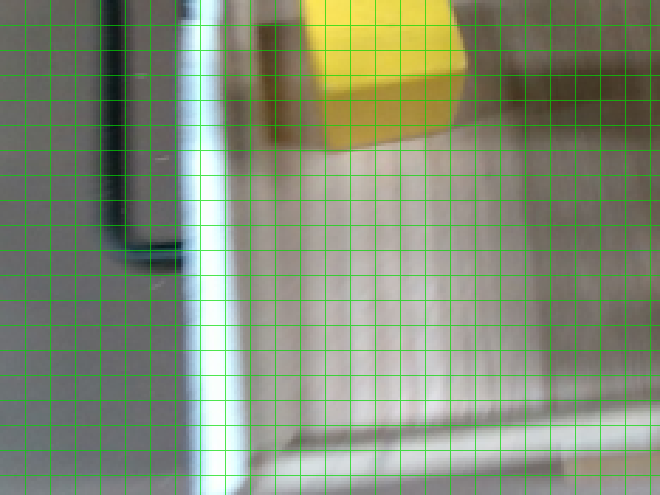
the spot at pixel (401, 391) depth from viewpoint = 10.0 in
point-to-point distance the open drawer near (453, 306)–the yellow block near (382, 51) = 3.6 in
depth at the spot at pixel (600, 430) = 9.2 in
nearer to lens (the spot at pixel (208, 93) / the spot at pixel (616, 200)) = the spot at pixel (208, 93)
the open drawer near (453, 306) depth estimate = 10.4 in
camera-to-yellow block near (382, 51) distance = 9.7 in
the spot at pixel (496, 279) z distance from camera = 10.5 in
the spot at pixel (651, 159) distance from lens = 11.1 in
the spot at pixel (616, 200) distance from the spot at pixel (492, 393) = 3.5 in
